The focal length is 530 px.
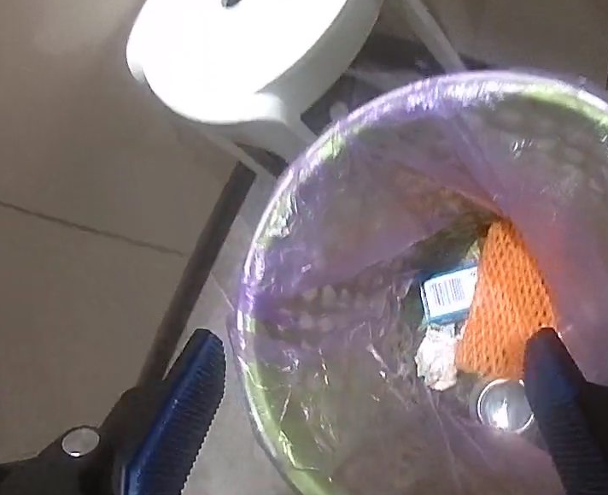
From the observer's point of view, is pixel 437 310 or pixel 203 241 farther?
pixel 203 241

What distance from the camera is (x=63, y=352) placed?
0.765 meters

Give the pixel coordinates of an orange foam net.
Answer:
[507,309]

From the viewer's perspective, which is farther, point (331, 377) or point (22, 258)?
point (22, 258)

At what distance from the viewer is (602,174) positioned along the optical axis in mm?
246

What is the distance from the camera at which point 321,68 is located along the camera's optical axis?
49.9 centimetres

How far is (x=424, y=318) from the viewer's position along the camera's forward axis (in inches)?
16.98

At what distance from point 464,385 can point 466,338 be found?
0.037 meters

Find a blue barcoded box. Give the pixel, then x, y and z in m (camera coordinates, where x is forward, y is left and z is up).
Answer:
[447, 296], at (0.398, -0.111, -0.039)

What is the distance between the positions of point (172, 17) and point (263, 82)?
0.584 ft

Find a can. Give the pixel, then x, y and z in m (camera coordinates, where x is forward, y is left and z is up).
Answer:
(500, 403), at (0.369, -0.146, -0.121)

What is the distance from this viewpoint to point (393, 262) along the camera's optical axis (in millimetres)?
381

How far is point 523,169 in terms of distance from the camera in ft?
0.912

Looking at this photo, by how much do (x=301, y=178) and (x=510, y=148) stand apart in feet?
0.394

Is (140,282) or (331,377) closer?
(331,377)

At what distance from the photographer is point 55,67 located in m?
0.557

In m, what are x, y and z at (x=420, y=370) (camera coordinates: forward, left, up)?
(0.419, -0.094, -0.102)

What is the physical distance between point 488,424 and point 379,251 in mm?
156

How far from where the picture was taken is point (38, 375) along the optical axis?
73.6 centimetres

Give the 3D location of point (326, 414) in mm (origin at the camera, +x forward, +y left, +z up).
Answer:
(290, -11, -95)
